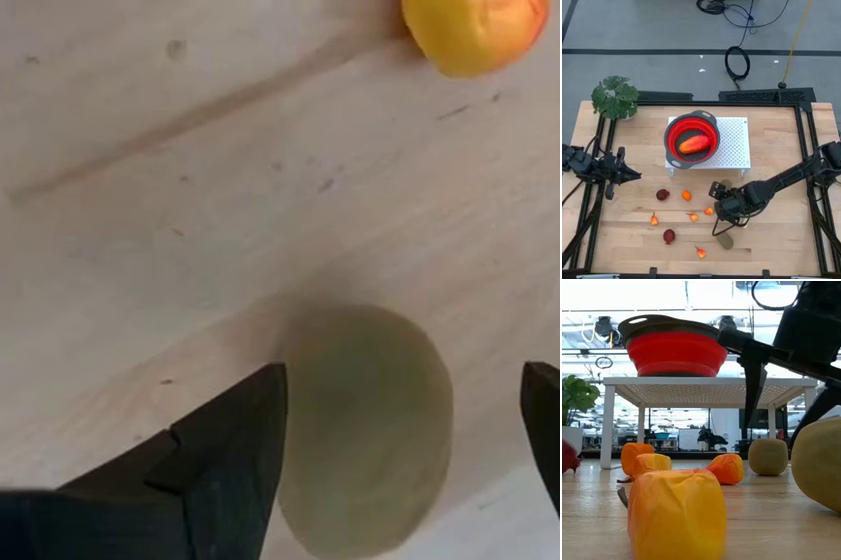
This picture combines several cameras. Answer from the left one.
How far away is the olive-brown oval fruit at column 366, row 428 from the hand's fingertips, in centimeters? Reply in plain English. The olive-brown oval fruit at column 366, row 428 is located 2.9 centimeters from the end effector's fingertips.
